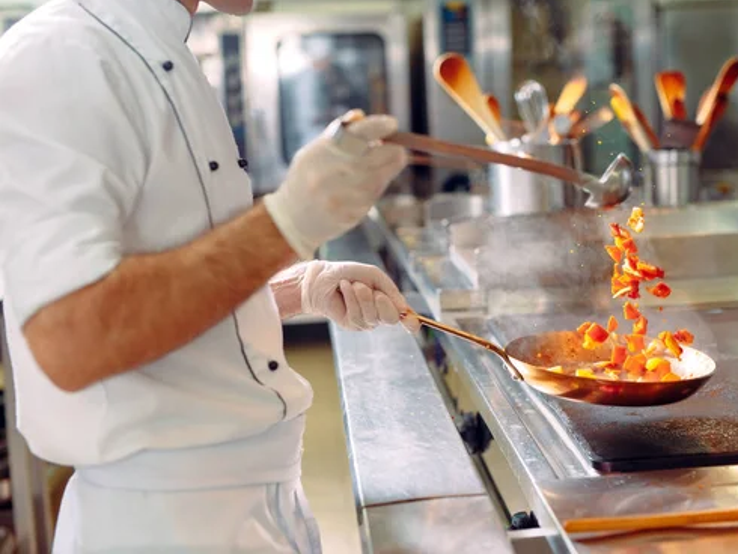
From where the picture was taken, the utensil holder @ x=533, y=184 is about 280.2 cm away.
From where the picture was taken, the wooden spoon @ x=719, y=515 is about 158.8 cm away.
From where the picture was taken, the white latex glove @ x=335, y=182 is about 159.6 cm away.
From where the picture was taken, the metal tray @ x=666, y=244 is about 250.2 cm away.
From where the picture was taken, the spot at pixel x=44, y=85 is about 158.5 cm away.
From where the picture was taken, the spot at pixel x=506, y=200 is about 287.2 cm away.
